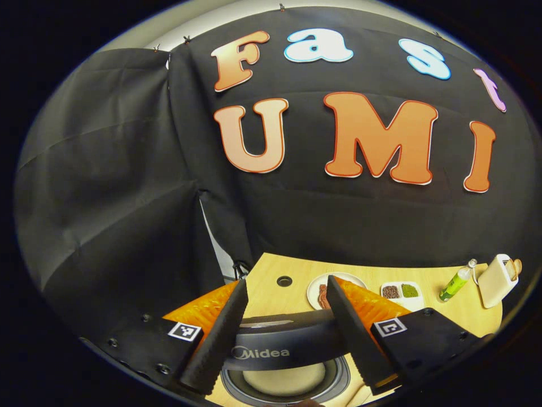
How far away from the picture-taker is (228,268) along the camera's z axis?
49.94 inches

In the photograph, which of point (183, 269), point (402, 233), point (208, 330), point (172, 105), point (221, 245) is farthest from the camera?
point (221, 245)

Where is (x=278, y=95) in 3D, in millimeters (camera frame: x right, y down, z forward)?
(19, -441, 541)

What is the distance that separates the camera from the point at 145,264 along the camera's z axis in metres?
0.61

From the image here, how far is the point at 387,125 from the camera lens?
0.43 metres

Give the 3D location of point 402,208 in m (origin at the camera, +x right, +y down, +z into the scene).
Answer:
(0.459, 0.020, 0.510)

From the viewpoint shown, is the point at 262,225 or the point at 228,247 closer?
the point at 262,225

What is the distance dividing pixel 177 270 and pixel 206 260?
27.8cm

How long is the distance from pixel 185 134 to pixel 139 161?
0.30 metres

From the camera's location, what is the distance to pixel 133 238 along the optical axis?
0.55 m

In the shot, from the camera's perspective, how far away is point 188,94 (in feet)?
2.23

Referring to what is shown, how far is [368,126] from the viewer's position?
45.7cm

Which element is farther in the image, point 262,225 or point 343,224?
point 262,225

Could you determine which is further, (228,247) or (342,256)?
(228,247)

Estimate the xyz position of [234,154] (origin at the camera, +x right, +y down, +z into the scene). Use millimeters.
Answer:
(-161, -241, 742)

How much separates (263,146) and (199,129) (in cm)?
37.1

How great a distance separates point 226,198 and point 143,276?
2.031 feet

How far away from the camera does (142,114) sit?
0.55 meters

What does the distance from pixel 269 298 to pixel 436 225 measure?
0.68m

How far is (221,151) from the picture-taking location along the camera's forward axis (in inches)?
31.93

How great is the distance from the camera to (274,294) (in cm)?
51.0

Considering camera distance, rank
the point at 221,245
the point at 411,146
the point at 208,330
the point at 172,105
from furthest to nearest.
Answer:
the point at 221,245
the point at 172,105
the point at 411,146
the point at 208,330

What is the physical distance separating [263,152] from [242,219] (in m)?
0.48
